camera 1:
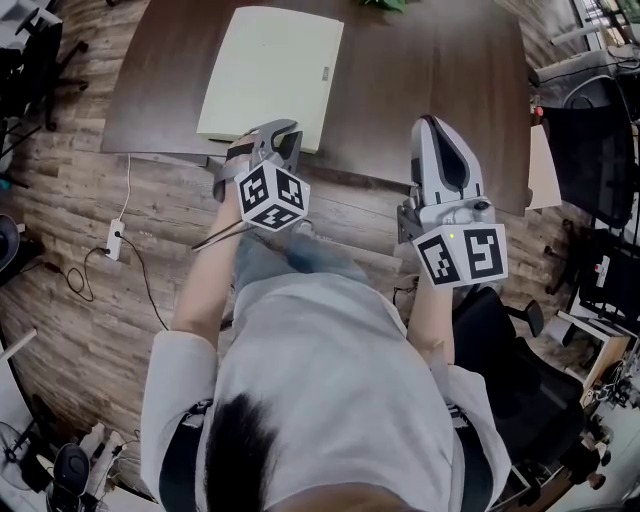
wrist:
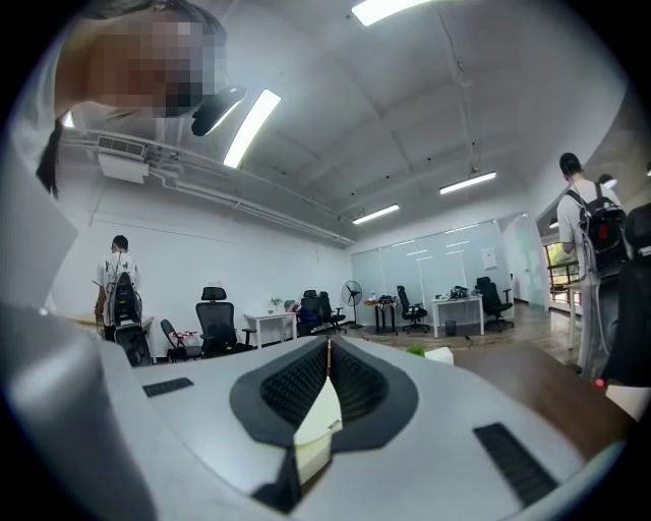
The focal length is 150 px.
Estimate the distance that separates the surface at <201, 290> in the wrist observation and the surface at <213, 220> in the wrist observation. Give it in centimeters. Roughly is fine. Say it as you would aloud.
One hundred thirty-seven centimetres.
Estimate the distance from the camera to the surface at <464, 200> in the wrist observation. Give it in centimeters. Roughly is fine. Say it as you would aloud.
Three hundred three centimetres.
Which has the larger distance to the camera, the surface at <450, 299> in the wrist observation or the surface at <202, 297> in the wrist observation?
The surface at <450, 299> in the wrist observation.
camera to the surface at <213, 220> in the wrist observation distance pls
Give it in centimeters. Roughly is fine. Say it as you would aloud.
Two hundred fifty-six centimetres.
